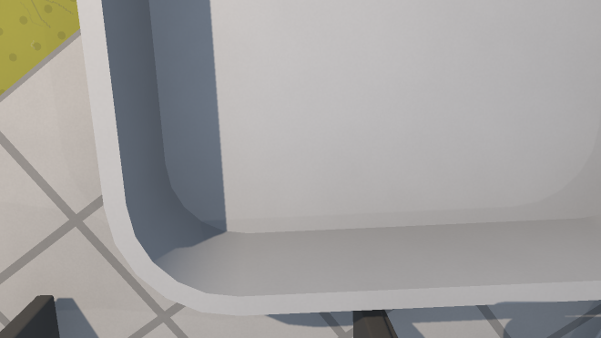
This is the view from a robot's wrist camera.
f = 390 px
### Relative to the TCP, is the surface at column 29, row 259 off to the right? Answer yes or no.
no

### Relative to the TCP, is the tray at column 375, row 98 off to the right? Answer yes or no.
yes

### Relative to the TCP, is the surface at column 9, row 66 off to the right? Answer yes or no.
no

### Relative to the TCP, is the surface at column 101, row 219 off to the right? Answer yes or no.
no

